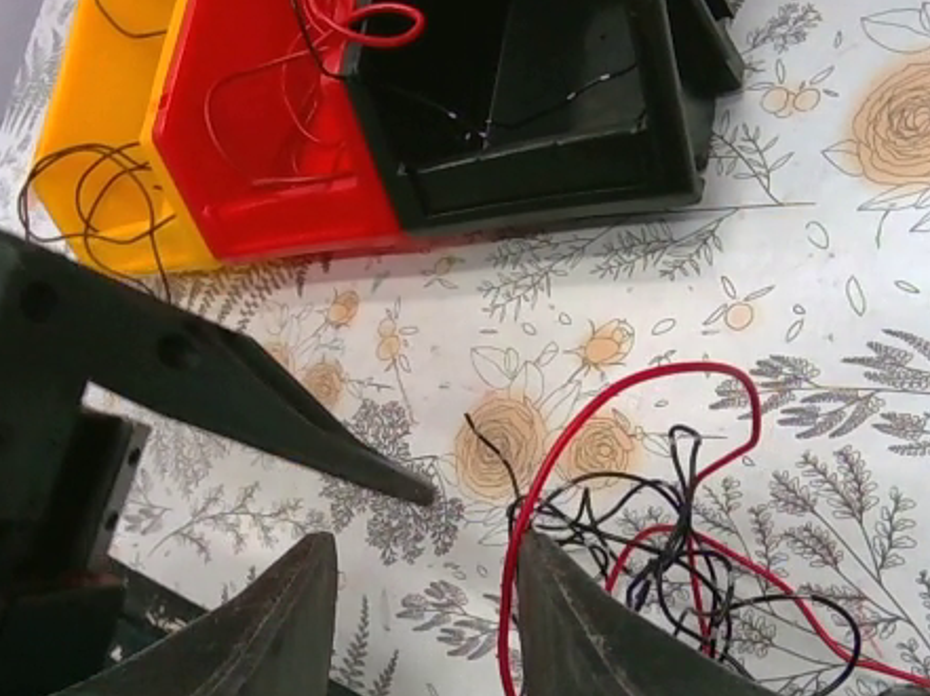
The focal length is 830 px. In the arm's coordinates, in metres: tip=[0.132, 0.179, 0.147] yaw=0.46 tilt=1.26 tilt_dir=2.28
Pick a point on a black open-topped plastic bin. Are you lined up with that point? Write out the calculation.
Black open-topped plastic bin: at (562, 81)
Going straight down, the gripper lands at: (704, 618)
Gap right in the picture ≈ -0.034 m
Gap up in the picture ≈ 0.213 m
Picture right, in the arm's axes = (cos(yaw), sin(yaw)) = (cos(0.46), sin(0.46)) = (0.896, 0.444)
Picture up, in the arm's axes = (-sin(yaw), cos(yaw)) = (-0.444, 0.896)
Move = gap right · picture right + gap up · picture up = -0.034 · (0.896, 0.444) + 0.213 · (-0.444, 0.896) = (-0.125, 0.176) m
New position = tip + move = (0.132, 0.179) + (-0.125, 0.176) = (0.007, 0.355) m
Length of the move = √((-0.125)² + 0.176²) = 0.216 m
Lined up (within 0.02 m)? 0.216 ≥ 0.02, so no
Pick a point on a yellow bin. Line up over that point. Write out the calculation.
Yellow bin: at (106, 197)
Going straight down, the gripper lands at: (704, 618)
Gap right in the picture ≈ -0.308 m
Gap up in the picture ≈ 0.252 m
Picture right, in the arm's axes = (cos(yaw), sin(yaw)) = (cos(0.46), sin(0.46)) = (0.896, 0.444)
Picture up, in the arm's axes = (-sin(yaw), cos(yaw)) = (-0.444, 0.896)
Move = gap right · picture right + gap up · picture up = -0.308 · (0.896, 0.444) + 0.252 · (-0.444, 0.896) = (-0.388, 0.089) m
New position = tip + move = (0.132, 0.179) + (-0.388, 0.089) = (-0.256, 0.268) m
Length of the move = √((-0.388)² + 0.089²) = 0.398 m
Lined up before moving (within 0.02 m)? 0.398 ≥ 0.02, so no
